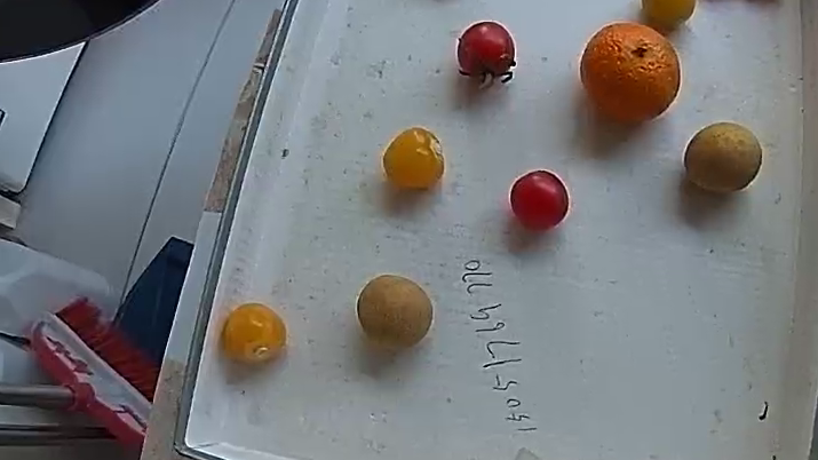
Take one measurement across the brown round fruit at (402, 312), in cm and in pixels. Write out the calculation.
Actual size ≈ 2.6 cm
Edges: (357, 301), (431, 320)
Size in the image = √((431 - 357)² + (320 - 301)²) = 76 px
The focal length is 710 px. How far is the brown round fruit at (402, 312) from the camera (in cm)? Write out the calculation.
Depth = focal length · actual size / size in the image = 710 · 2.6 / 76 = 24.3 cm
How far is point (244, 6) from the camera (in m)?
0.938
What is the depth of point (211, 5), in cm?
94.2
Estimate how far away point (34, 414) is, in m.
0.524
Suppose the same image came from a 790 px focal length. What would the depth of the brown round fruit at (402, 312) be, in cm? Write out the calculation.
Depth = focal length · actual size / size in the image = 790 · 2.6 / 76 = 27.0 cm
